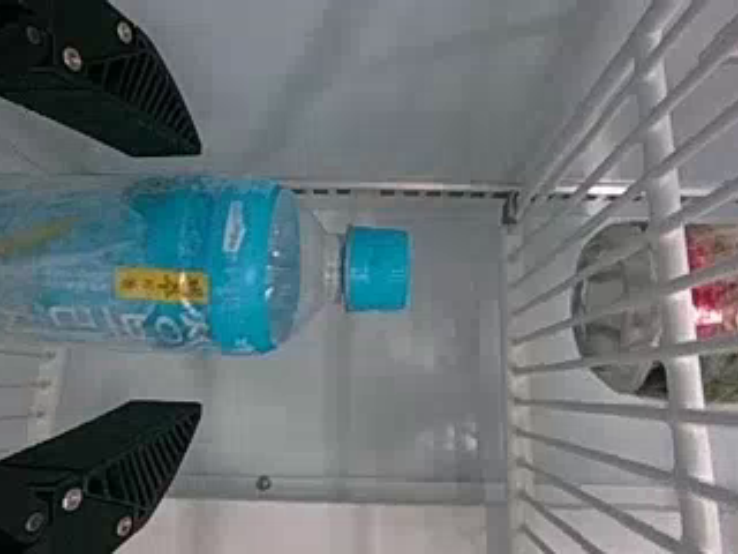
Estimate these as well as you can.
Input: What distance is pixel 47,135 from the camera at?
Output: Depth: 25.7 cm.
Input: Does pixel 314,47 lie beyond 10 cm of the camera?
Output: Yes
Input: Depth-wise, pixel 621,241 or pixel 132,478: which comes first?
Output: Going with pixel 132,478.
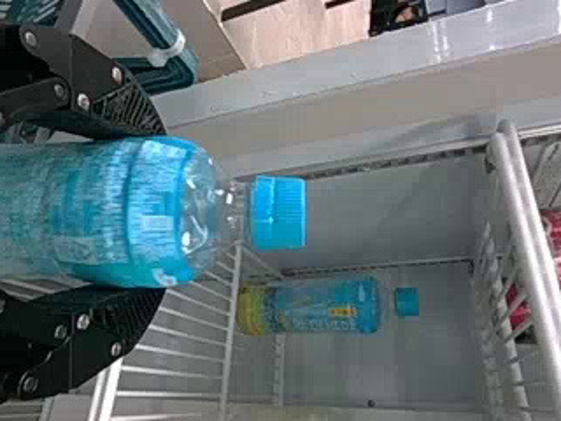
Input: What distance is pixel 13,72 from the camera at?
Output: Depth: 11.5 cm.
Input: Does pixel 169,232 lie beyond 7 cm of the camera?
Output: Yes
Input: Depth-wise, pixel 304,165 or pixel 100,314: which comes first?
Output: Going with pixel 100,314.
